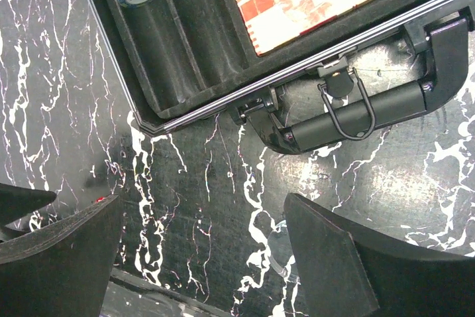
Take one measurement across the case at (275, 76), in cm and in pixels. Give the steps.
Actual size ~ 24.8 cm
Edge pixels: (119, 76), (466, 76)
Apparent size = 466 - 119 = 347 px
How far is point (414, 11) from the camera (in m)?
0.156
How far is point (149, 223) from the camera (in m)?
0.340
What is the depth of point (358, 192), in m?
0.236
